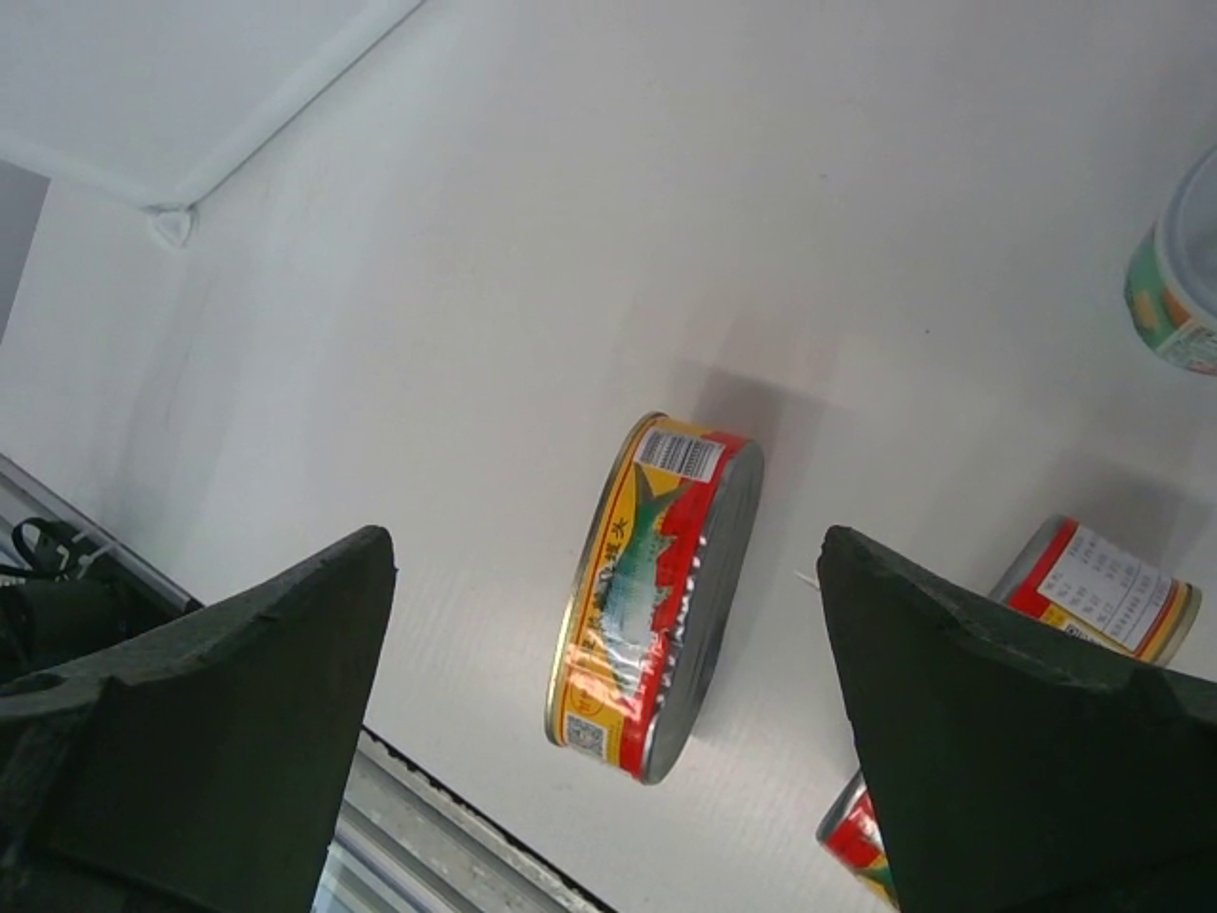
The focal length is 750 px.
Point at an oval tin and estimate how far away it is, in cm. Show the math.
Position in the image: (655, 571)
Opposite edges: (605, 761), (700, 426)
Span in the image = √((700 - 605)² + (761 - 426)²) = 348 px
Physical span ≈ 13.3 cm
Depth = focal length · physical span / span in the image = 750 · 13.3 / 348 = 28.7 cm
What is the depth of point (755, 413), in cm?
32.9
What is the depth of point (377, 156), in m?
0.434
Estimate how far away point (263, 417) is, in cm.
45.7
